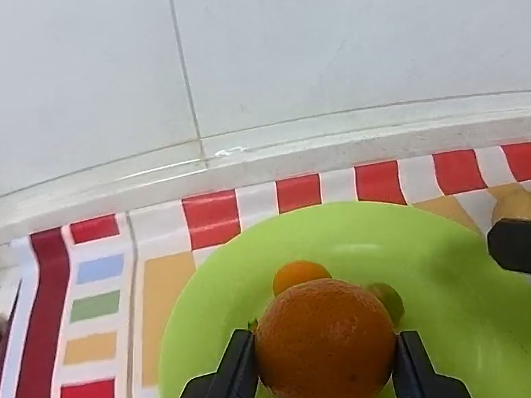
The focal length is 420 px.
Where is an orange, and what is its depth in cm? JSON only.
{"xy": [323, 346], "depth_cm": 10.6}
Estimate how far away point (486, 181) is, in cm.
34.6
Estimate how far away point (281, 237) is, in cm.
28.0
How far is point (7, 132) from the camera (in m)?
0.243
